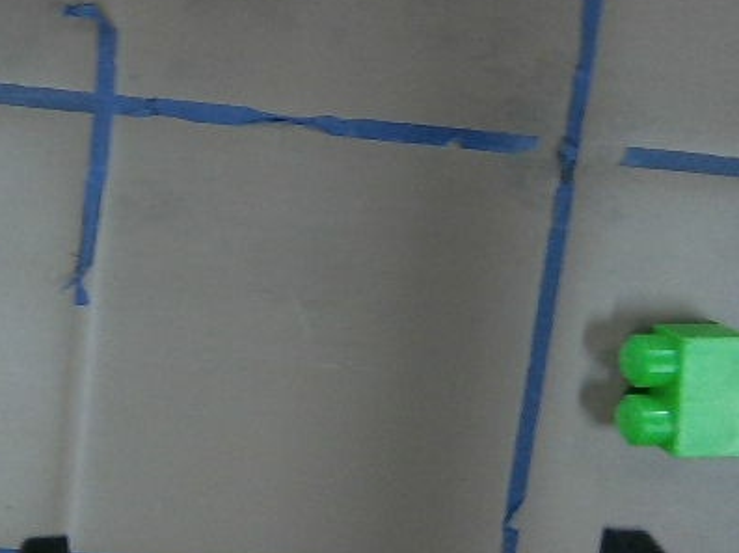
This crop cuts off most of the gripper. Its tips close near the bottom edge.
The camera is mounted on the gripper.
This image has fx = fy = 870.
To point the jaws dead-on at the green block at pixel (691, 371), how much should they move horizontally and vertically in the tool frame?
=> Right by 198 mm, down by 37 mm.
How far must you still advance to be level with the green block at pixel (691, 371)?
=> 266 mm.
